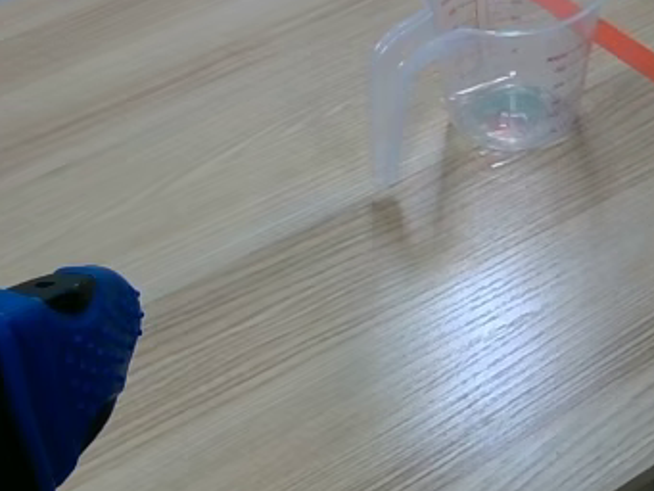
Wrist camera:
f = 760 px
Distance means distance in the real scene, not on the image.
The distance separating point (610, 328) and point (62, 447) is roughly 11.1 in.
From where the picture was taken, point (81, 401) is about 3.8 in away.
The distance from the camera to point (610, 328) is 12.9 in.
